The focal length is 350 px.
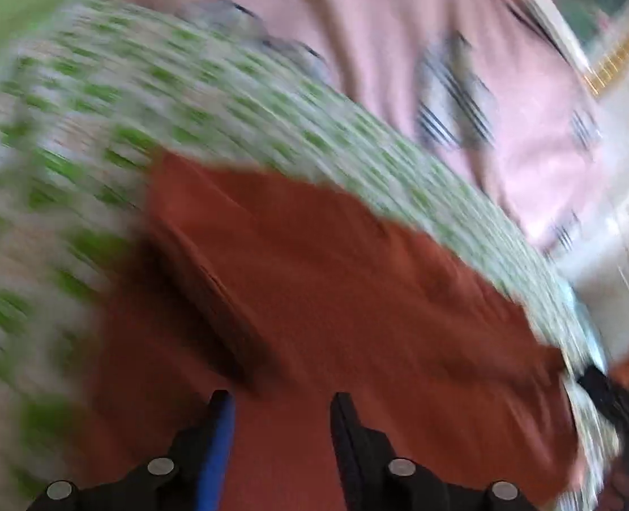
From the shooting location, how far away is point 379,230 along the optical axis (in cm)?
31.9

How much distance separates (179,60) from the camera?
1.006 feet

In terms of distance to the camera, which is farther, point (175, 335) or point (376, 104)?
point (376, 104)

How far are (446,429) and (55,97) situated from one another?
40.2 cm

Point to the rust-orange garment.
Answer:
(346, 299)

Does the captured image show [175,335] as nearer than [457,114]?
Yes

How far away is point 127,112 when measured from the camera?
23.2cm

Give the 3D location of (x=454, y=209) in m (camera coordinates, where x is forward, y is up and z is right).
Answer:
(0.487, 0.073, 0.208)

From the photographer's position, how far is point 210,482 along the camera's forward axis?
0.228ft

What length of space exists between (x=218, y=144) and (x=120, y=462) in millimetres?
241

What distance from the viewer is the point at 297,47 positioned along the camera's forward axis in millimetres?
414

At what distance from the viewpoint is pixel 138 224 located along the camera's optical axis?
186 millimetres

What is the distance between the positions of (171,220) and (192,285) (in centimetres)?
4.6

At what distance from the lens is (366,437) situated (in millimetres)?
88

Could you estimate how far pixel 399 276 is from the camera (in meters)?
0.302

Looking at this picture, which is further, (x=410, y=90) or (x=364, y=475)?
(x=410, y=90)

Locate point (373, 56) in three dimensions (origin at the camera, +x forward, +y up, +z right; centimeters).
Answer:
(44.6, 29.3, 9.0)

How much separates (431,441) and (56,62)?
441mm
